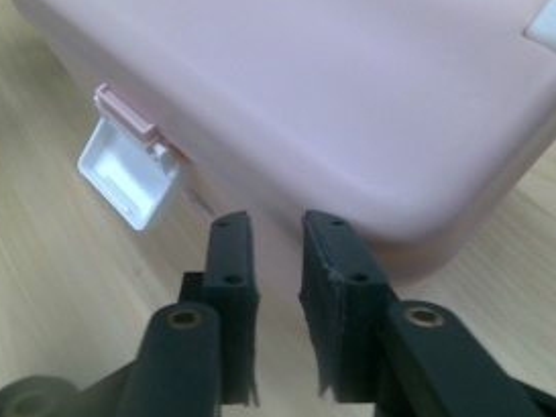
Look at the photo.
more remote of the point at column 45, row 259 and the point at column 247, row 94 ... The point at column 45, row 259.
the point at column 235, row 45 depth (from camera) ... 14.0 cm.
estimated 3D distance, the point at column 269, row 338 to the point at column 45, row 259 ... 15.4 cm.
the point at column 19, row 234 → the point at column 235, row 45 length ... 22.7 cm.
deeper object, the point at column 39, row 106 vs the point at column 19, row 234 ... The point at column 39, row 106.
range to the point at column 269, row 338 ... 24.1 cm.
